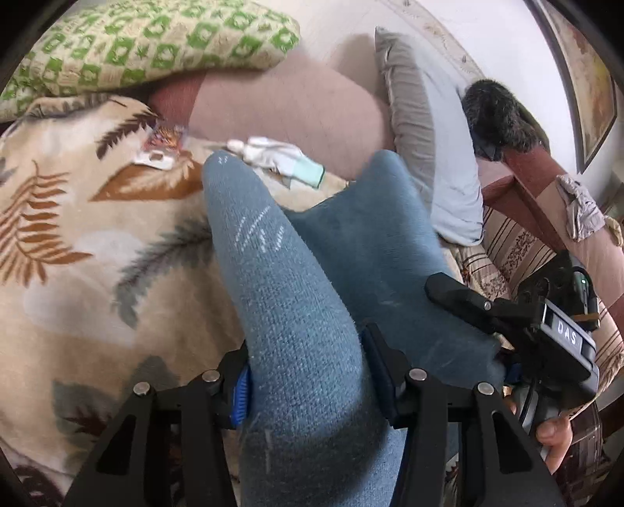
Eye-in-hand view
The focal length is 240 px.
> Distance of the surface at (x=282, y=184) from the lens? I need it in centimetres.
35.9
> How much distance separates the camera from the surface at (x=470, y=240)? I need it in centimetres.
53.5
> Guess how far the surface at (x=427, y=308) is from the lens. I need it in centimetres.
14.1
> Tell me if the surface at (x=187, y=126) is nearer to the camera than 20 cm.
No.
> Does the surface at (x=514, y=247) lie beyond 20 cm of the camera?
Yes.
